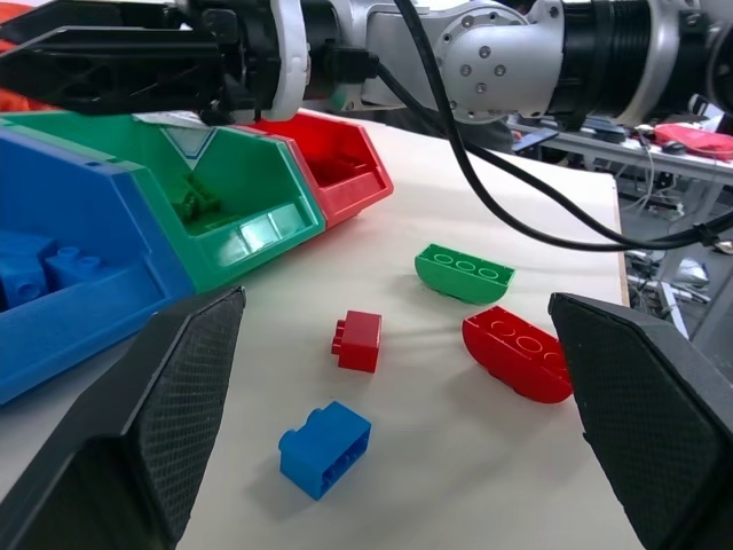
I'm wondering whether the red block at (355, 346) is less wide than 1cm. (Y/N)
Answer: N
